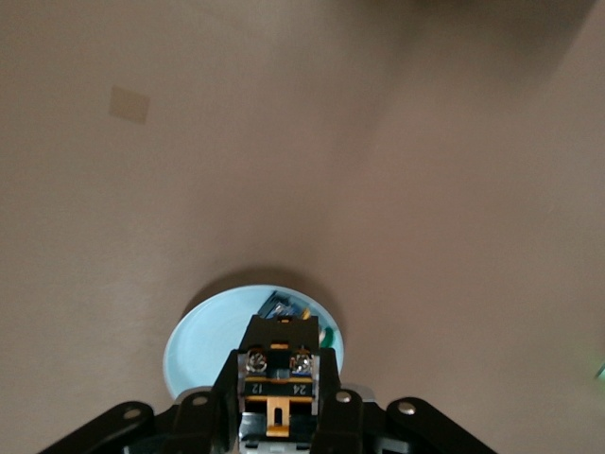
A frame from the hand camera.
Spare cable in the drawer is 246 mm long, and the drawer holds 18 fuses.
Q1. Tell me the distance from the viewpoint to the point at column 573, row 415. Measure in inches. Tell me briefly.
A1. It's about 20.1 in away.

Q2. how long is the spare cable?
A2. 246 mm

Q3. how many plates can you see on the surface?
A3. One plate

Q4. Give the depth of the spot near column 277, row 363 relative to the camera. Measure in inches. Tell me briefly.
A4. Close to 5.2 in.

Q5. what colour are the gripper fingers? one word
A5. Black

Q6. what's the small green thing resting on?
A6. The round plate

